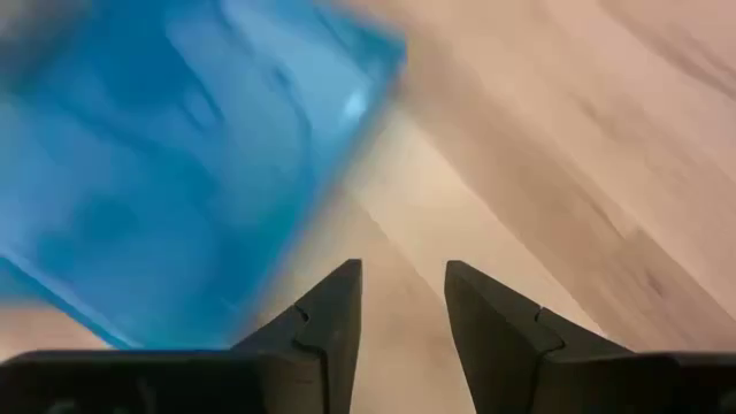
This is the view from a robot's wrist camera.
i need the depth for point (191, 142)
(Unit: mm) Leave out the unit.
176
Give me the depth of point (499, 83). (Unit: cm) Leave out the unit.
18.1
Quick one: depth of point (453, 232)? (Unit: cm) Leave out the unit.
16.9
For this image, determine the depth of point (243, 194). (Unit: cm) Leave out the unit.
17.1
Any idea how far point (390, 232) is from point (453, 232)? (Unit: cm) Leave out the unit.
2.8
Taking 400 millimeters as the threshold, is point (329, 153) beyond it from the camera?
no
